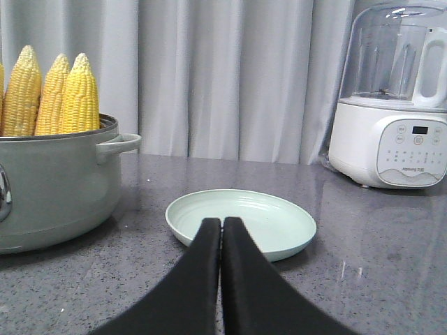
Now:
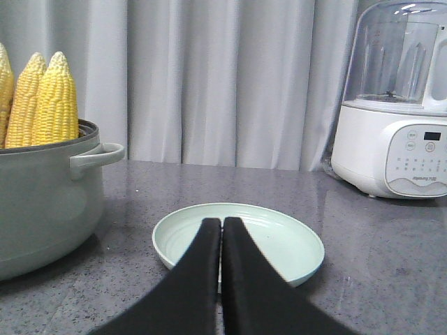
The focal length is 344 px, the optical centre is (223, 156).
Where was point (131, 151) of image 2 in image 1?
[142, 145]
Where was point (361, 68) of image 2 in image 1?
[356, 67]
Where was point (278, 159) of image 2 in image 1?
[278, 153]
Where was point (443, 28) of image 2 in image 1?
[431, 30]
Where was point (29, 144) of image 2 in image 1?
[56, 134]
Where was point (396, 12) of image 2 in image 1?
[387, 16]
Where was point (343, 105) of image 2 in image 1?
[339, 102]
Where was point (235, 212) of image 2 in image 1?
[238, 197]
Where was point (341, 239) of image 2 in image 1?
[333, 221]
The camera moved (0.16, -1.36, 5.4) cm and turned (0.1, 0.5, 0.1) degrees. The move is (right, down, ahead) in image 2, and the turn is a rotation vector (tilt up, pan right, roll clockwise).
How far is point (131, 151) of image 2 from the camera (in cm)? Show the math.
Same point in image 1: (142, 145)
Lens distortion: small
With the camera's turn undone = (142, 145) rotated by (-0.1, -0.5, -0.1) degrees = (139, 146)
Disparity in x = 139 − 131 = 8 px, too small to triangulate
Depth ≈ 80.8 cm
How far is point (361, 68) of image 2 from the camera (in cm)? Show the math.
Same point in image 1: (356, 67)
Lens distortion: small
With the camera's turn undone = (356, 67) rotated by (-0.1, -0.5, -0.1) degrees = (352, 68)
Disparity in x = 352 − 361 = -9 px, too small to triangulate
Depth ≈ 74.8 cm
